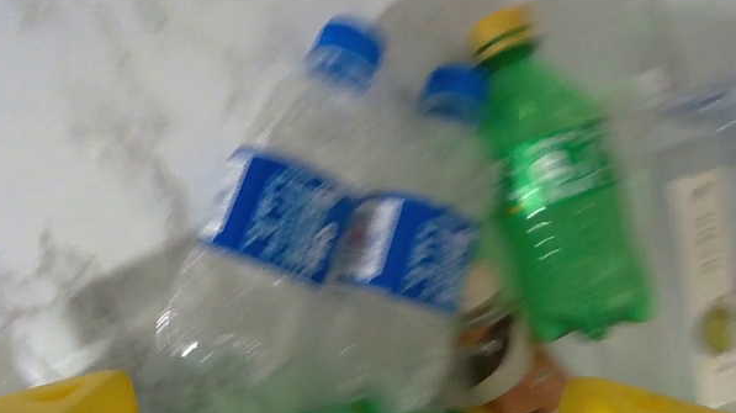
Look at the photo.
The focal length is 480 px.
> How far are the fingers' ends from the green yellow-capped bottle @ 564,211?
161 millimeters
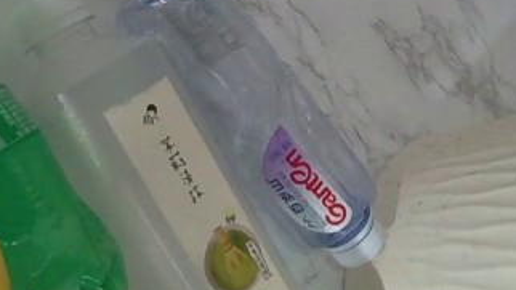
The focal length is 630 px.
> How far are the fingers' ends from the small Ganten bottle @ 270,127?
203 millimeters
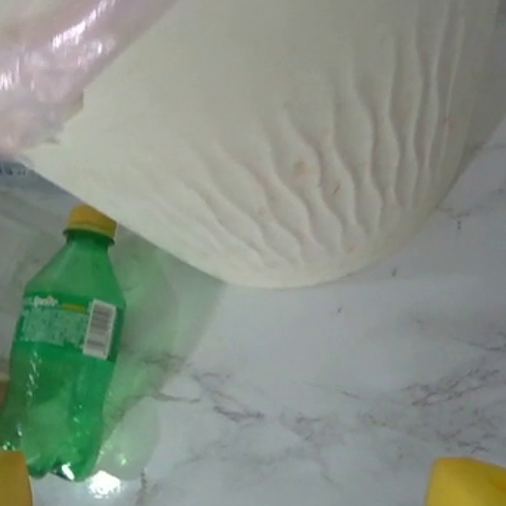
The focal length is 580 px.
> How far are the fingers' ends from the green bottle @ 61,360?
241 millimeters
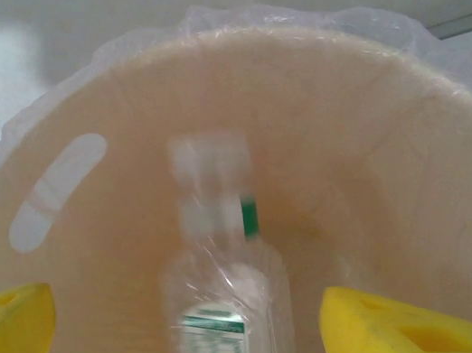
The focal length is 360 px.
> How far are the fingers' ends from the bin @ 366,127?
149 millimeters
